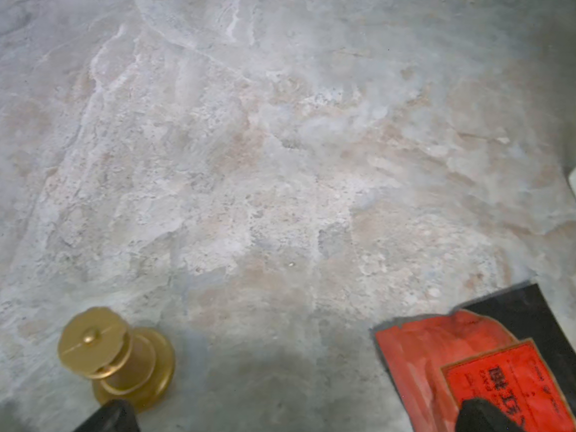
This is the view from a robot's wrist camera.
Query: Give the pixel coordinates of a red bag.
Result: (497, 371)
